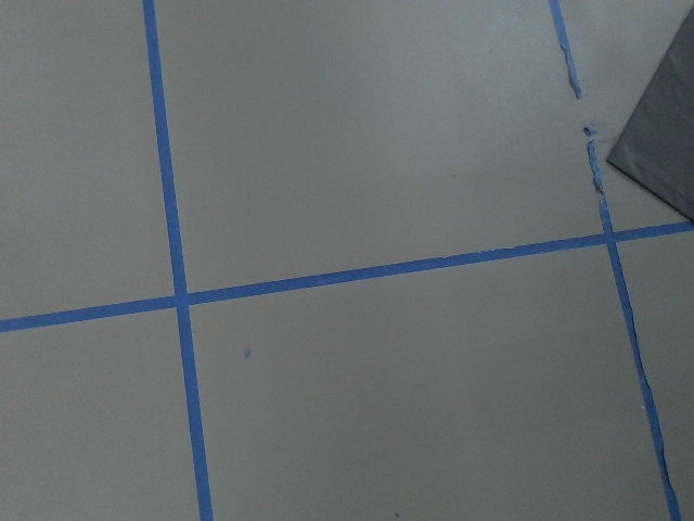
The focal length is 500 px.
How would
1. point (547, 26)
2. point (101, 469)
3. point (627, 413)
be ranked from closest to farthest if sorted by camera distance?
point (101, 469) < point (627, 413) < point (547, 26)

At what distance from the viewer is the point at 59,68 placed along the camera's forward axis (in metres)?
0.448

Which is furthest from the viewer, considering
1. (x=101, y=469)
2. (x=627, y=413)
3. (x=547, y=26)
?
(x=547, y=26)

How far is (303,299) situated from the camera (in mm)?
444

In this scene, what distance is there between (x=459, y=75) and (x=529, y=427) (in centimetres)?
33.8

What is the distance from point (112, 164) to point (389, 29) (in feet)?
0.951

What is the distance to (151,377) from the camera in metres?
0.420

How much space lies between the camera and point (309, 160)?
0.464 m

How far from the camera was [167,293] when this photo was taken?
43.1cm

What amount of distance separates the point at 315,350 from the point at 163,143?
0.227 m

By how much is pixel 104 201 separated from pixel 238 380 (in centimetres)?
19.3

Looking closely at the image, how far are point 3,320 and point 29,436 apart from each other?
0.097 meters

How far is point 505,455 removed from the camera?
1.460 feet

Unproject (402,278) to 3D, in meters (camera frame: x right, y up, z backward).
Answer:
(0.050, -0.014, -0.458)

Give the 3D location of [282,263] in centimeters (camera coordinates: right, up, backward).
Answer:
(-5.8, 0.0, -44.7)

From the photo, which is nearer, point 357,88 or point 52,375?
point 52,375

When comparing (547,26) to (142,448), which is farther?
(547,26)

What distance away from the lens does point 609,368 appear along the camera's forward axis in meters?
0.468

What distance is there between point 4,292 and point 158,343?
5.22 inches

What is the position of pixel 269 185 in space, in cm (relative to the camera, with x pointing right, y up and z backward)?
(-7.0, 7.1, -45.6)

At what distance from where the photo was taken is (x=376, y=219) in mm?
463

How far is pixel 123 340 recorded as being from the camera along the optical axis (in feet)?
1.382

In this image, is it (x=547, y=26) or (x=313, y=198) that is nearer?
(x=313, y=198)
